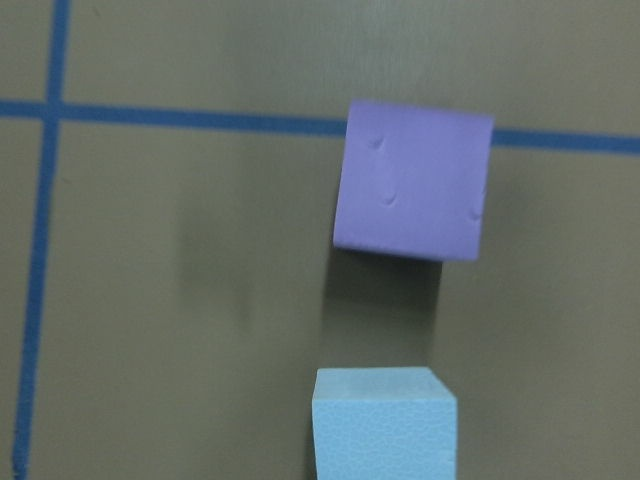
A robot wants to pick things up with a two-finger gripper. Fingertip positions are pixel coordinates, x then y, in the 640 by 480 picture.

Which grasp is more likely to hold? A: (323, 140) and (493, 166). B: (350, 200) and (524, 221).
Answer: A

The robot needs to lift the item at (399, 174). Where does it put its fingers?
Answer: [[319, 180], [487, 203]]

